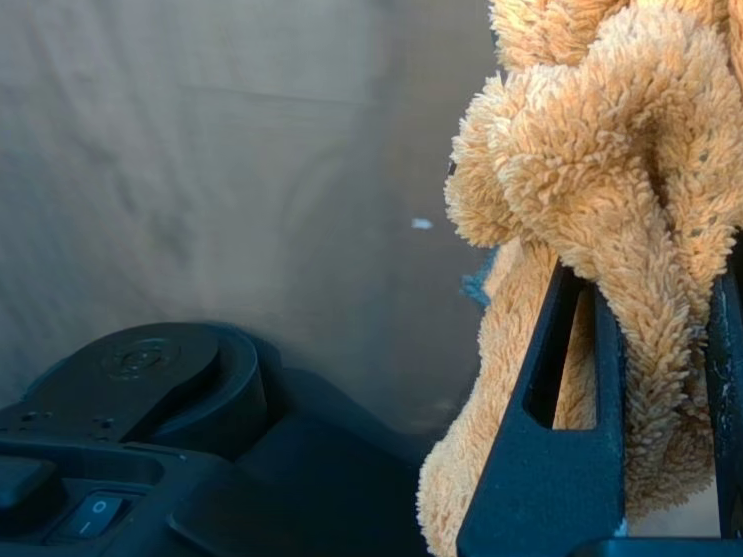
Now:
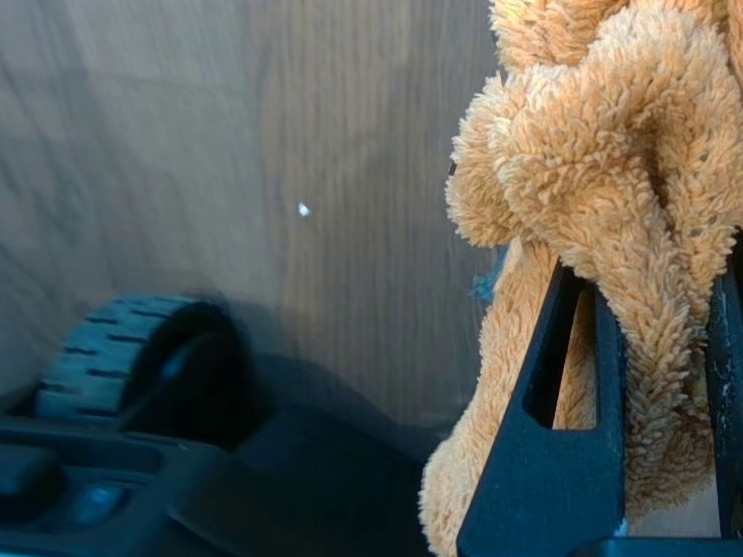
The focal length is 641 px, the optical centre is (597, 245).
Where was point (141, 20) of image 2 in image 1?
[273, 37]
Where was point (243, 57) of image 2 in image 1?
[374, 72]
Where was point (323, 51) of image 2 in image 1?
[456, 64]
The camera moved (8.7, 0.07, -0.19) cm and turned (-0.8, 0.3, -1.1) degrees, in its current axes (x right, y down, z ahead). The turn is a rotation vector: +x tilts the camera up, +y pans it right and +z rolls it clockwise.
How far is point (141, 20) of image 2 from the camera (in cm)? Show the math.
In image 1: (273, 37)
Lens distortion: small
With the camera's turn undone = (273, 37) rotated by (0.8, -0.3, 1.1) degrees = (271, 20)
Parallax in x = 271 - 141 = 130 px
Pixels from centre = 271 - 597 = -326 px
Depth = (focal length * move right - pixels from centre * move ahead) / parallax = (641 * 8.7 - (-326) * (-0.19)) / 130 = (5576.7 - 61.94) / 130 = 5514.76 / 130 = 42.4 cm
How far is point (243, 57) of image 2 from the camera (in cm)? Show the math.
In image 1: (374, 72)
Lens distortion: small
With the camera's turn undone = (374, 72) rotated by (0.8, -0.3, 1.1) degrees = (373, 58)
Parallax in x = 373 - 243 = 130 px
Pixels from centre = 373 - 597 = -224 px
Depth = (focal length * move right - pixels from centre * move ahead) / parallax = (641 * 8.7 - (-224) * (-0.19)) / 130 = (5576.7 - 42.56) / 130 = 5534.14 / 130 = 42.6 cm
